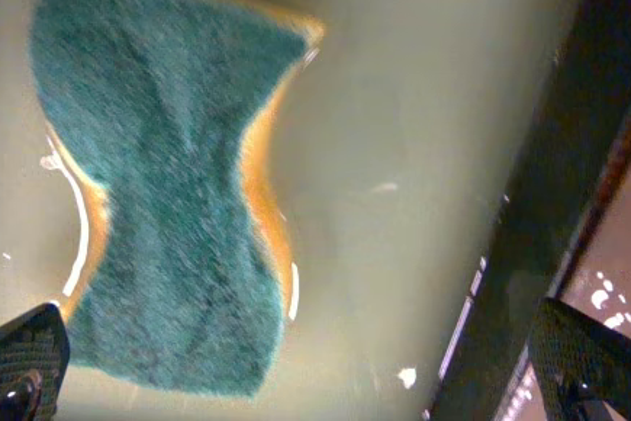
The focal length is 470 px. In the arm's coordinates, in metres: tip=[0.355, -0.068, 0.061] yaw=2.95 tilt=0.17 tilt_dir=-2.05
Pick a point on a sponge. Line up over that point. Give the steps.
Sponge: pixel (168, 174)
Where the gripper would land: (292, 203)
Error right in the picture ~ -0.034 m
Error up in the picture ~ 0.020 m
Picture right, in the arm's axes = (cos(yaw), sin(yaw)) = (cos(2.95), sin(2.95)) = (-0.982, 0.190)
Picture up, in the arm's axes = (-sin(yaw), cos(yaw)) = (-0.190, -0.982)
Move = error right * picture right + error up * picture up = -0.034 * (-0.982, 0.190) + 0.020 * (-0.190, -0.982) = (0.030, -0.026) m
Goal = tip + move = (0.355, -0.068) + (0.030, -0.026) = (0.385, -0.094) m
Length of the move = sqrt(0.030**2 + (-0.026)**2) = 0.040 m
Already lined up (within 0.02 m)? 0.040 >= 0.02, so no
